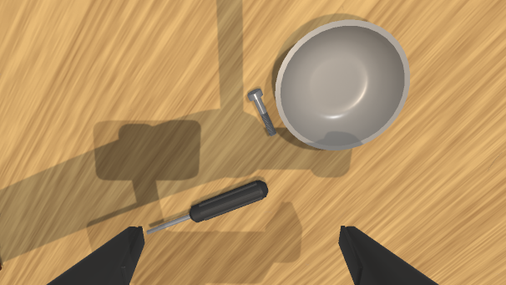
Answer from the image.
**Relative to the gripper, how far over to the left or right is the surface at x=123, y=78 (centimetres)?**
8 cm left or so.

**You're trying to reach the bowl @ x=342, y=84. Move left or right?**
Going by the photo, right.

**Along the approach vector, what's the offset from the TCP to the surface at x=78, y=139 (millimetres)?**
About 76 mm along the axis.

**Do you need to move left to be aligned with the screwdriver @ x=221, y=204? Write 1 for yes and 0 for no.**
1

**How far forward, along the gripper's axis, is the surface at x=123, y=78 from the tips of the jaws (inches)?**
Approx. 3 in.

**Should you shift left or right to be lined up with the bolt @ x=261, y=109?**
Looks like right.

